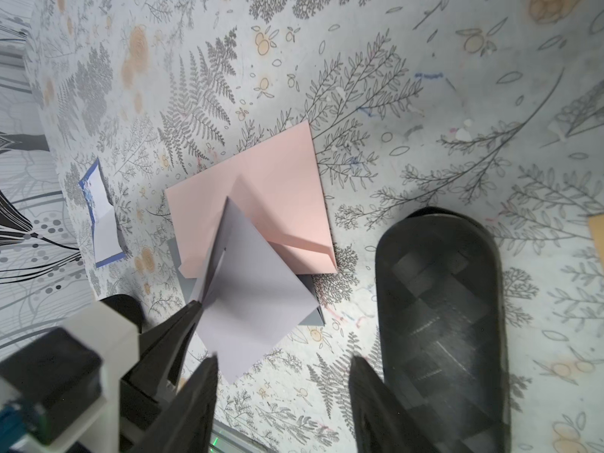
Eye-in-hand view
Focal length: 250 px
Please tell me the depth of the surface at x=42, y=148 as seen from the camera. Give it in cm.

58.1 cm.

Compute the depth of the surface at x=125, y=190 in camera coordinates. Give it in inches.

Roughly 14.8 in.

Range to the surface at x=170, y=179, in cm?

Maybe 30.4 cm.

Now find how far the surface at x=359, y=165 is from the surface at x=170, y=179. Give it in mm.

Best guess: 240 mm.

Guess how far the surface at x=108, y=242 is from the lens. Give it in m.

That's 0.443 m.

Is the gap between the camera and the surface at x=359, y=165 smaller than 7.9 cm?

Nope.

